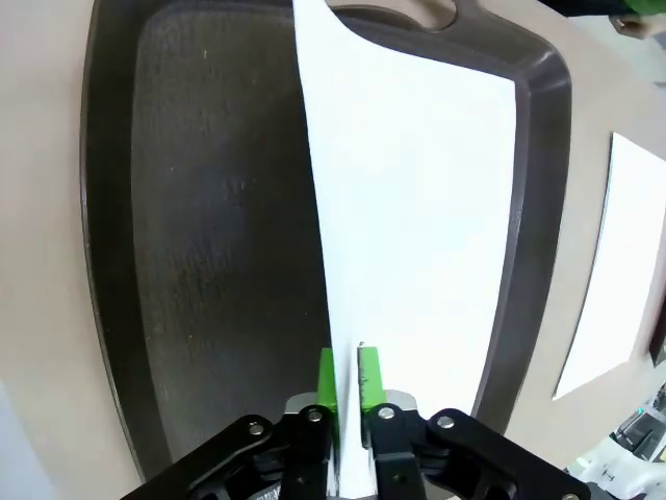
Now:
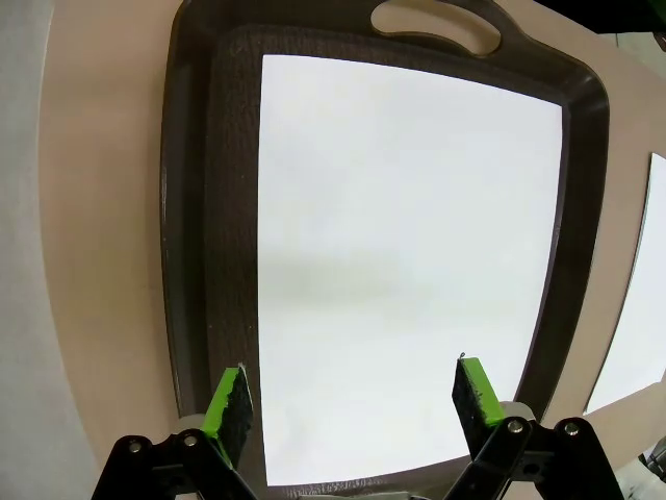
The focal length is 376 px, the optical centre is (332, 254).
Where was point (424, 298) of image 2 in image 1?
[379, 293]
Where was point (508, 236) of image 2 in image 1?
[467, 223]
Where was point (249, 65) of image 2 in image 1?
[179, 44]
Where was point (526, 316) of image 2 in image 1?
[489, 305]
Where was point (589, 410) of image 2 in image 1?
[559, 394]
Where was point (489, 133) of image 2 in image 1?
[444, 113]
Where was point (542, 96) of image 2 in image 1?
[499, 72]
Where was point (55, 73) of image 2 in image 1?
out of view
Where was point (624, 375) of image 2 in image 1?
[592, 358]
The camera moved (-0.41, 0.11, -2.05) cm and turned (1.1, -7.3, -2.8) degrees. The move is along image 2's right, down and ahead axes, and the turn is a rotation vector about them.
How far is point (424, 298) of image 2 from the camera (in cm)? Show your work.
Same point in image 1: (379, 293)
Lens distortion: small
Without the rotation = (379, 293) rotated by (-1.1, 7.3, 2.8) degrees = (427, 305)
Disparity in y = 305 - 298 = 7 px, too small to triangulate
Depth ≈ 23.7 cm
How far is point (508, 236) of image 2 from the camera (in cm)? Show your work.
Same point in image 1: (467, 223)
Lens distortion: too large to triangulate
Depth ≈ 24.0 cm
